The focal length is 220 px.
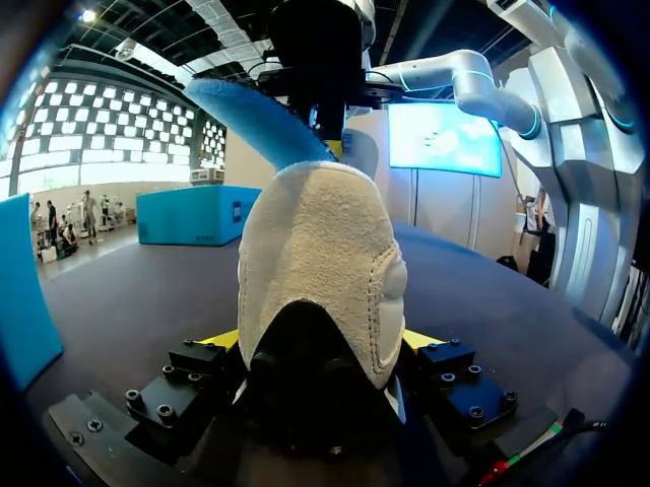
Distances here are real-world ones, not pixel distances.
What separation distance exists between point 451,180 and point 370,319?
100.92 inches

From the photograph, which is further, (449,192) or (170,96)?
(170,96)

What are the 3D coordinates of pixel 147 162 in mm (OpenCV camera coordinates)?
(-4962, -2434, 4199)

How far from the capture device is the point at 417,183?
2.06m

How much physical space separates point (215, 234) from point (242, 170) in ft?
7.84

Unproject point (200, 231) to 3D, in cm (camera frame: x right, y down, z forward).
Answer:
(-28.8, -4.0, 44.6)

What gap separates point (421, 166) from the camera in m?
1.63

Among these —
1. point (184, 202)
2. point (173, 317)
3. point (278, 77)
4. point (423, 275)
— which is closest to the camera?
point (278, 77)

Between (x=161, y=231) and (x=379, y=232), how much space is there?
0.57 meters

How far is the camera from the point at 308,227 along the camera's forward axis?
0.250 ft

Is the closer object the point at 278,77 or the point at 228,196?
the point at 278,77

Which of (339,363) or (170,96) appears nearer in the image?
(339,363)

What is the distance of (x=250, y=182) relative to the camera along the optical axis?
250.2 cm

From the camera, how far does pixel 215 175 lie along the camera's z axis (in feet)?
12.35

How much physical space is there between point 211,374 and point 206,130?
775.2cm

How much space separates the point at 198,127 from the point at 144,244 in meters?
7.29

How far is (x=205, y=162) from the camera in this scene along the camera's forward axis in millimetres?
5527

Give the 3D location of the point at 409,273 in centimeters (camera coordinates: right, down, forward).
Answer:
(13.9, 4.0, 32.2)

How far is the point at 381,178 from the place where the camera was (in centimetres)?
214.5

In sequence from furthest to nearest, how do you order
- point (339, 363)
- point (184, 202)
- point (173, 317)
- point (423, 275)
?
point (184, 202), point (423, 275), point (173, 317), point (339, 363)

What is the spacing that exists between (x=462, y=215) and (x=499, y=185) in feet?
2.44

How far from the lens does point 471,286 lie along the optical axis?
26.2 cm

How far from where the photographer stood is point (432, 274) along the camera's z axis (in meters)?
0.31
